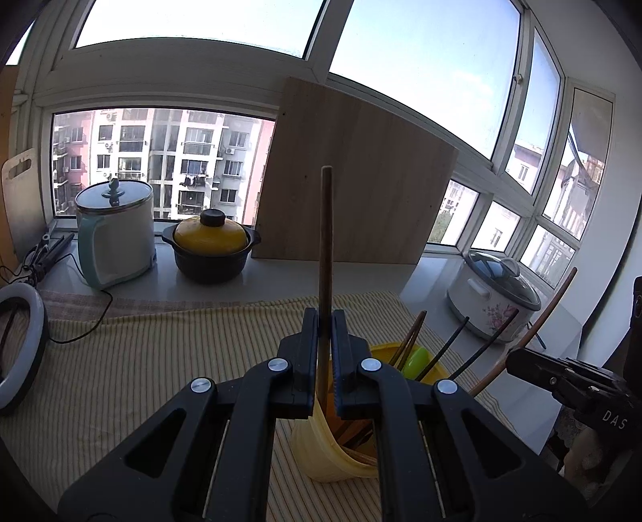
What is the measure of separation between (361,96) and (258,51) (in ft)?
0.944

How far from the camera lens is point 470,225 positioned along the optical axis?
1.006 metres

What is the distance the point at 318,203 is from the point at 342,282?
0.196m

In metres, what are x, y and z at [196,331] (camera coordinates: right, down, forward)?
(-0.193, 0.120, 0.332)

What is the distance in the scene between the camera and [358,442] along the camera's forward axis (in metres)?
0.204

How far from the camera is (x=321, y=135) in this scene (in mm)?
491

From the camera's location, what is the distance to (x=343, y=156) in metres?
0.533

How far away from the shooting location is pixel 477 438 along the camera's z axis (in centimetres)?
4.6

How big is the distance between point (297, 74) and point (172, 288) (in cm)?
50.1

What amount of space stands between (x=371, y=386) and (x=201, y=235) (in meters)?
0.417

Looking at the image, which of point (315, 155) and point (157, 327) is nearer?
point (157, 327)

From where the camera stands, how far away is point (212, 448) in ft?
0.167

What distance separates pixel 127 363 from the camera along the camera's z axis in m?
0.233

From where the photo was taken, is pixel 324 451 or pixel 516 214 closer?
pixel 324 451

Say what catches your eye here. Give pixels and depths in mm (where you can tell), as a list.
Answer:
- pale green kettle (114, 237): 300 mm
- brown chopstick (326, 240)
- yellow utensil cup (321, 453)
- floral rice cooker (493, 297): 462 mm
- cloth (160, 353): 273 mm
- ring light (15, 349)

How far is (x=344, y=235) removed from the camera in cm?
64.0

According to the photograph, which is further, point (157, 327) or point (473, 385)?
point (473, 385)

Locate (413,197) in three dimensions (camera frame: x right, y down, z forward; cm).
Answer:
(26.5, -16.2, 66.8)
